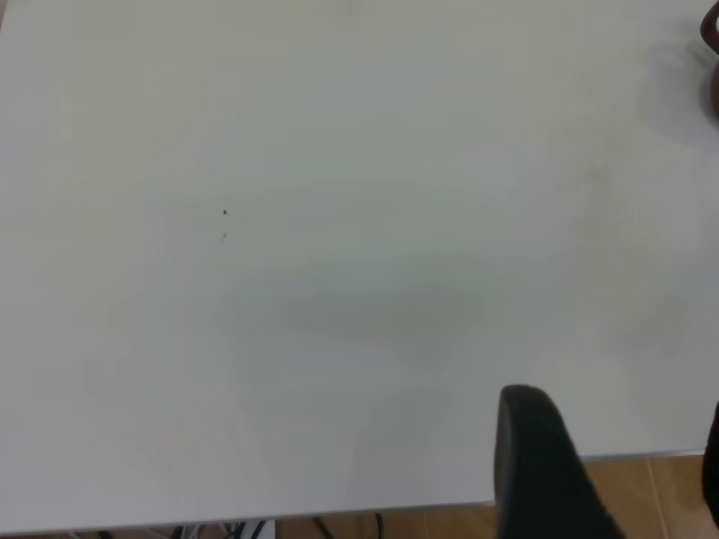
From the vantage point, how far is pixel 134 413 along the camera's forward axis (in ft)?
1.583

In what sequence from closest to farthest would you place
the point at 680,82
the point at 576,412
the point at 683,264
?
the point at 576,412, the point at 683,264, the point at 680,82

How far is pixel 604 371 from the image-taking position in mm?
484

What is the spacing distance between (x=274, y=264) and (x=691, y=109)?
367 millimetres

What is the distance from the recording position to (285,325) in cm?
50.7

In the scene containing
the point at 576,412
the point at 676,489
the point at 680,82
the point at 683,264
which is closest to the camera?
the point at 576,412

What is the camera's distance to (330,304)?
512 millimetres

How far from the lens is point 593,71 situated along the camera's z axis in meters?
0.598

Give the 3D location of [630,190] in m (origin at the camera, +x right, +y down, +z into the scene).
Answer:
(0.207, -0.069, 0.546)

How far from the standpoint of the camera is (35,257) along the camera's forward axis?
538 mm

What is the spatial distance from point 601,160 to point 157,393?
15.23 inches

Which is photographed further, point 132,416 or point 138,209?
point 138,209

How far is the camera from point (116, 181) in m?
0.566

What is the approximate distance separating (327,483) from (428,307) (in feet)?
0.475

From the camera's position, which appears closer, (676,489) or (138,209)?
(138,209)

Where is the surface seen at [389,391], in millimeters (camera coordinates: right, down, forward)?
(15, 80, 482)

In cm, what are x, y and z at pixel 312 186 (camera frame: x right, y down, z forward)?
(-4.4, -7.4, 55.8)

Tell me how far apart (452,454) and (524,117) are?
0.948 ft

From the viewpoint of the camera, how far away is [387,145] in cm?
57.3

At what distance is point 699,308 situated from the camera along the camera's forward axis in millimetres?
501

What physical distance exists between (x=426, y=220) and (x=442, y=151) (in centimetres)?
6.8

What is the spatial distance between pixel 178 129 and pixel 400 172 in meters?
0.193

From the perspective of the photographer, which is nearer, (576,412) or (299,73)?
(576,412)
